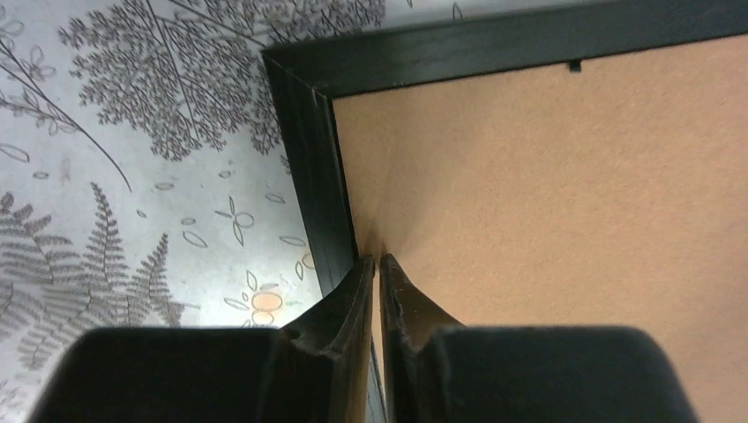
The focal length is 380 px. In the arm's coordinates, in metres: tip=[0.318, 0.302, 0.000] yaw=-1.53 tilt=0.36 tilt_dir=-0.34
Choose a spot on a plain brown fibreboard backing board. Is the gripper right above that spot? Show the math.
Plain brown fibreboard backing board: pixel (546, 181)
Spot straight below the gripper: (372, 250)
Offset right in the image ≈ 0.067 m
Offset up in the image ≈ 0.028 m
Image right, in the arm's axes = (cos(yaw), sin(yaw)) = (cos(-1.53), sin(-1.53)) = (0.041, -0.999)
Image up, in the arm's axes = (-sin(yaw), cos(yaw)) = (0.999, 0.041)
Move = offset right × image right + offset up × image up = 0.067 × (0.041, -0.999) + 0.028 × (0.999, 0.041) = (0.031, -0.066) m
Target = tip + move = (0.318, 0.302) + (0.031, -0.066) = (0.349, 0.236) m
Distance to move = √(0.031² + (-0.066)²) = 0.073 m
Lined up (within 0.02 m)? 0.073 ≥ 0.02, so no
